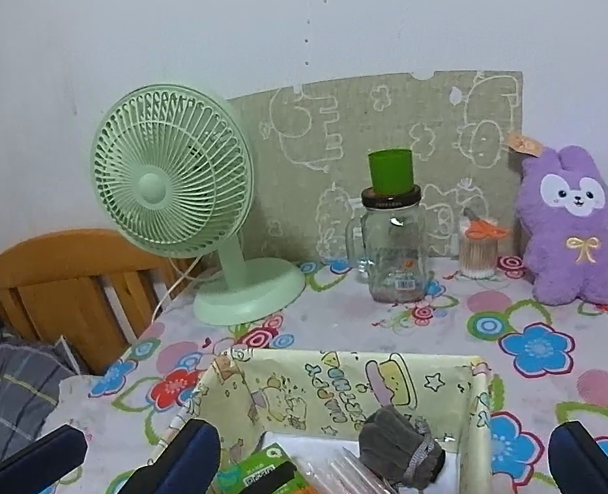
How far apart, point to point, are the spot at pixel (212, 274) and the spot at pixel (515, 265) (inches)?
Approx. 19.8 inches

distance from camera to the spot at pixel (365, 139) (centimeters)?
Approx. 57.8 centimeters

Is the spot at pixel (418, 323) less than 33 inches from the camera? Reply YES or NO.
YES

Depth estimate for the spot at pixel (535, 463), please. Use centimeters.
Approx. 23.9 centimeters

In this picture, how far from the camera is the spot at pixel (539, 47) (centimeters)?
Approx. 44.1 centimeters

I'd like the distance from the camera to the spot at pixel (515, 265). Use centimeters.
Approx. 53.2 centimeters

